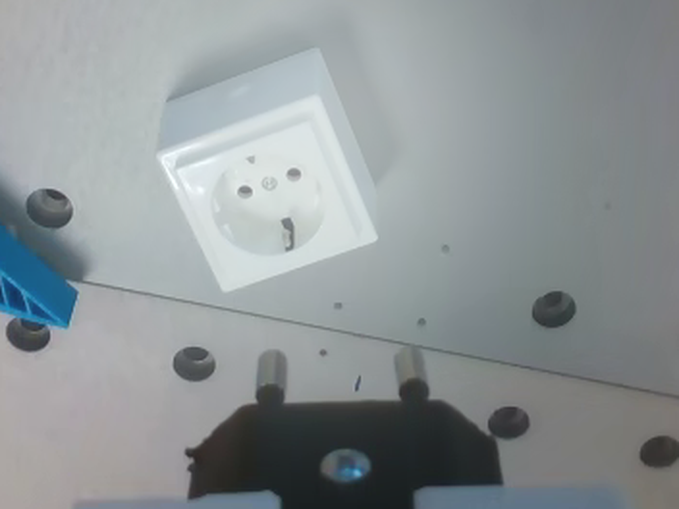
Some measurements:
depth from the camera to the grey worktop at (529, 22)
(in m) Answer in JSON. {"answer_m": 0.422}
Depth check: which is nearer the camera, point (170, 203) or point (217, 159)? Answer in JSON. {"answer": "point (217, 159)"}
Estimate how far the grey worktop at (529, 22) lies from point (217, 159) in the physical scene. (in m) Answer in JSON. {"answer_m": 0.127}
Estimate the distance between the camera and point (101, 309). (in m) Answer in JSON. {"answer_m": 0.482}
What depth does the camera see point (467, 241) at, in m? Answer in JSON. {"answer_m": 0.468}
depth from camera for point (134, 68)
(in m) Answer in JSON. {"answer_m": 0.429}
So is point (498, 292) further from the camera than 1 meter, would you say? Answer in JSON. {"answer": false}
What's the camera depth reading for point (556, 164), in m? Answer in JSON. {"answer_m": 0.452}
